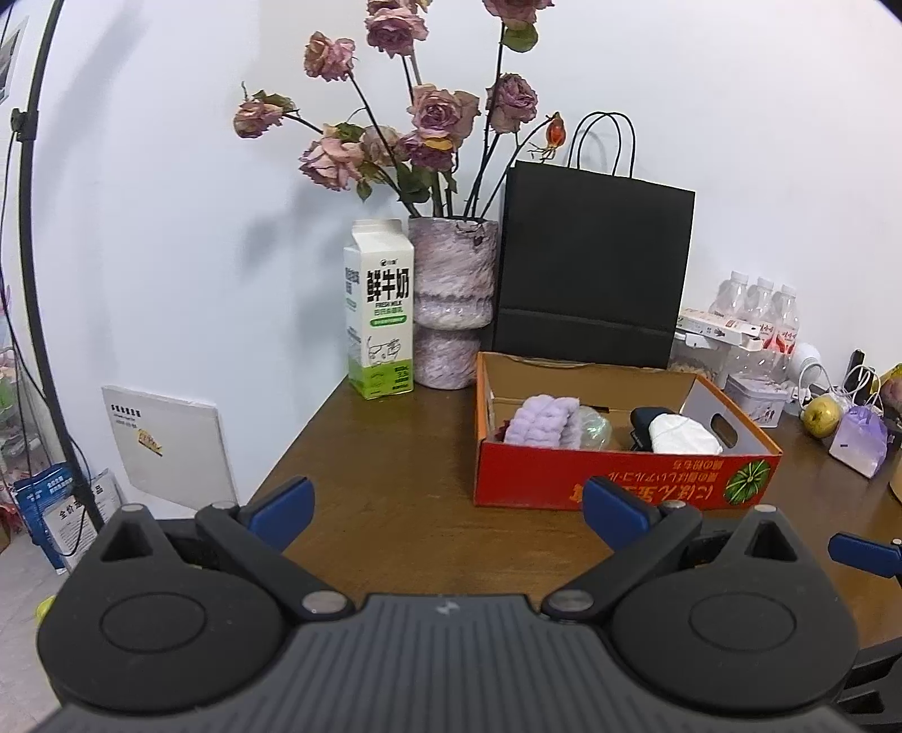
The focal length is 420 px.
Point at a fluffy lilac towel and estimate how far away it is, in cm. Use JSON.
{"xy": [546, 421], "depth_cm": 38.7}
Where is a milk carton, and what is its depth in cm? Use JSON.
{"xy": [380, 255], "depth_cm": 50.1}
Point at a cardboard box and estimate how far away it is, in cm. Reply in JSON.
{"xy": [518, 477], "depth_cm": 35.7}
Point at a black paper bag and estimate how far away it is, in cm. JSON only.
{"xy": [593, 255], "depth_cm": 51.8}
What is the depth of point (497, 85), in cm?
38.2
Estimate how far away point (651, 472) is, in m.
0.346
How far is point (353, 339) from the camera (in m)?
0.560
